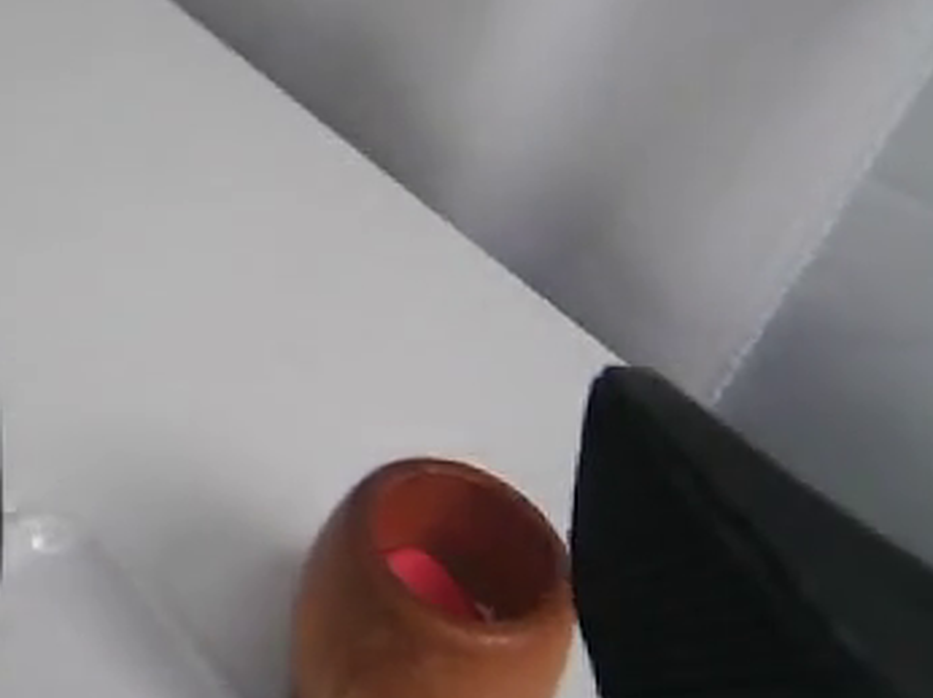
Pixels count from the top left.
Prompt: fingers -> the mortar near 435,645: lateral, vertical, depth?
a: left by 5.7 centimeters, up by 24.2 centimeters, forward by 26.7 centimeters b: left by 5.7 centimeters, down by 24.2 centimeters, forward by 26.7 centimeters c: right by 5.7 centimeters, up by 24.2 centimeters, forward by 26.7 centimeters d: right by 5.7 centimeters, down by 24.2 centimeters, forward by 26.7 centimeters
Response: d

